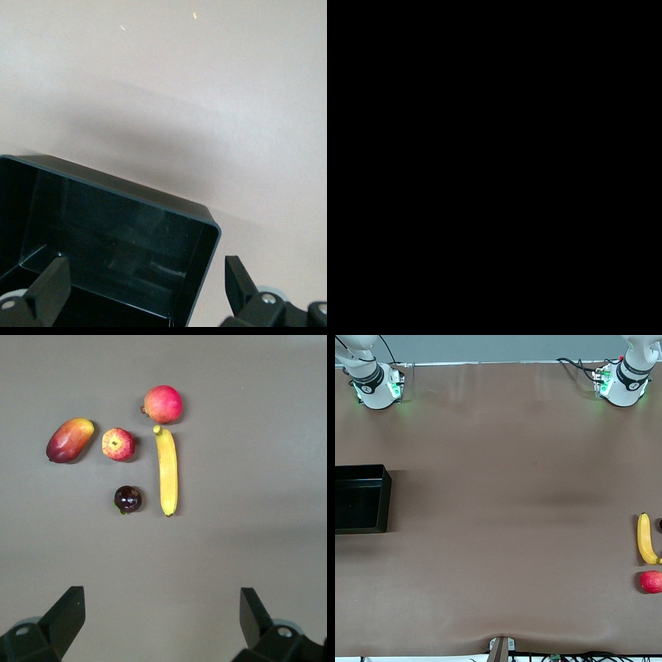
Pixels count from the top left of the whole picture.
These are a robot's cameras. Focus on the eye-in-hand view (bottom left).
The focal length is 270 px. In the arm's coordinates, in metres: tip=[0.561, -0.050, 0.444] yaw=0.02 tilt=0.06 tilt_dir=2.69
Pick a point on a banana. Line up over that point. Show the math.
Banana: at (168, 470)
Where the gripper would land: (185, 516)
Offset right in the image: about -0.032 m
Offset up in the image: about 0.103 m
Image right, in the arm's axes = (cos(yaw), sin(yaw)) = (cos(0.02), sin(0.02)) = (1.000, 0.020)
Image up, in the arm's axes = (-sin(yaw), cos(yaw)) = (-0.020, 1.000)
Move = offset right * image right + offset up * image up = -0.032 * (1.000, 0.020) + 0.103 * (-0.020, 1.000) = (-0.034, 0.102) m
New position = tip + move = (0.561, -0.050) + (-0.034, 0.102) = (0.527, 0.052) m
Distance to move = sqrt((-0.034)^2 + 0.102^2) = 0.108 m
Lined up before the move (within 0.02 m)? 0.108 >= 0.02, so no
